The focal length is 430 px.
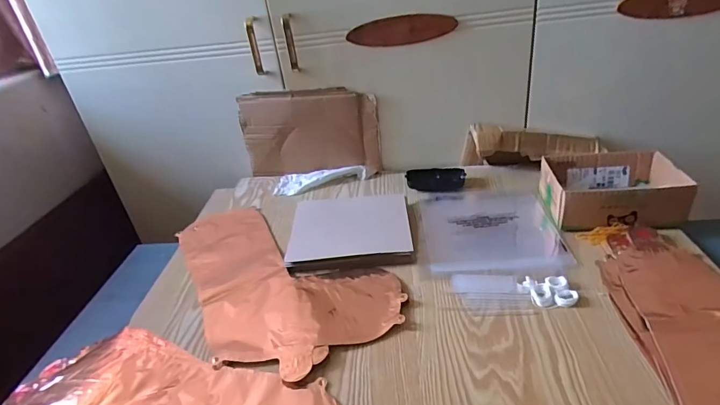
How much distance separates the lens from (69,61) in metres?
0.954

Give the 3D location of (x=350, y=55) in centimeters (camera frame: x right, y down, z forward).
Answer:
(-1.9, -27.6, 80.5)

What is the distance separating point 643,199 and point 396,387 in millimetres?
455

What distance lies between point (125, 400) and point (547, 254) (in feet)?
1.895

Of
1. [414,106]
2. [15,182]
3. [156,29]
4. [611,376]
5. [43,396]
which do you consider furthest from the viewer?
[156,29]

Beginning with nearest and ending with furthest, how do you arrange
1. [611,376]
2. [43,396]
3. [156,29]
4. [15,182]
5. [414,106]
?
[611,376] → [43,396] → [414,106] → [15,182] → [156,29]

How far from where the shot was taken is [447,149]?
0.884m

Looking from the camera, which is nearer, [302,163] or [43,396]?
[43,396]

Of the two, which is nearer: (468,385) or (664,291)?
(468,385)

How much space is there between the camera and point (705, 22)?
77.0 cm

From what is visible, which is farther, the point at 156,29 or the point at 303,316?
the point at 156,29

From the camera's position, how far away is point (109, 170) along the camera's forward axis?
1047 mm

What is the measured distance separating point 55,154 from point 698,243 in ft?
4.574

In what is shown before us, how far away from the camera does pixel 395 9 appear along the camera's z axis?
0.764 meters

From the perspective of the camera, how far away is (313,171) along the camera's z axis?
0.924m

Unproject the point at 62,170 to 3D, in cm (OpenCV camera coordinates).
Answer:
(-79.2, -8.5, 114.3)

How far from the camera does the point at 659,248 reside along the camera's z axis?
0.595 m

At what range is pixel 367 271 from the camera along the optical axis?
63.8 centimetres

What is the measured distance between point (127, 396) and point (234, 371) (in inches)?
4.86

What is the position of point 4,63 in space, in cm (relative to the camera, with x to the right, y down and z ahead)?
(-86.4, -33.8, 104.3)

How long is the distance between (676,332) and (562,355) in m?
0.138

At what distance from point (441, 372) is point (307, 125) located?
0.563 meters

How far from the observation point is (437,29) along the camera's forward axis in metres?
0.774
